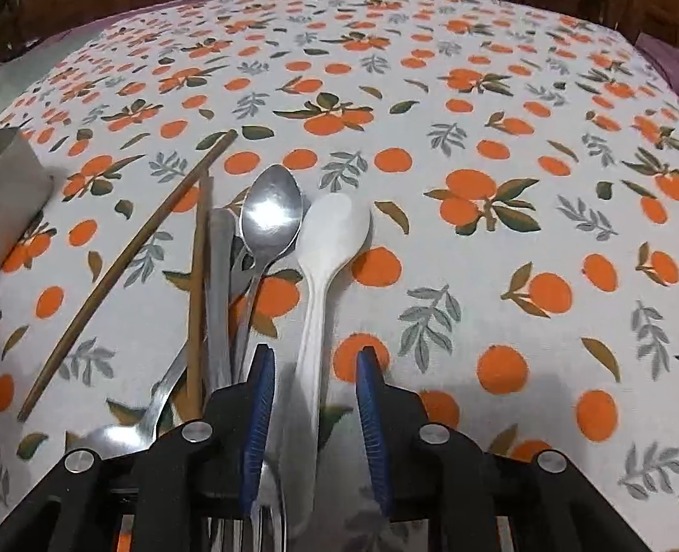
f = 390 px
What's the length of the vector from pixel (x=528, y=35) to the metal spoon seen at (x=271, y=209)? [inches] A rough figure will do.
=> 15
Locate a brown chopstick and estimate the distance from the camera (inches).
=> (x=123, y=262), 7 inches
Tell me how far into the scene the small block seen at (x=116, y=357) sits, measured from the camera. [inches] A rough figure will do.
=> Not visible
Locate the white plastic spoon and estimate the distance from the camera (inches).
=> (x=330, y=241), 6 inches
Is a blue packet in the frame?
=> No
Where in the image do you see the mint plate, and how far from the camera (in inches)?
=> Not found
